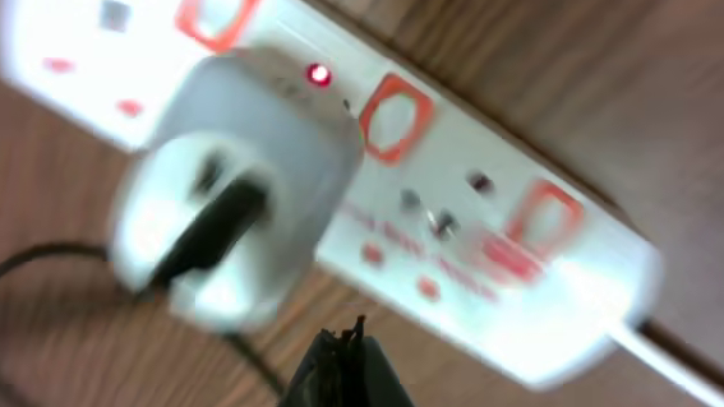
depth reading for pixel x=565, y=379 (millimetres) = 184
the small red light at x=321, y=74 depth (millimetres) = 110
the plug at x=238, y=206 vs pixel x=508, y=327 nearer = plug at x=238, y=206
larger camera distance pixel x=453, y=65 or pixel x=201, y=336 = pixel x=201, y=336
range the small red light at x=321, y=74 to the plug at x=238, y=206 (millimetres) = 47
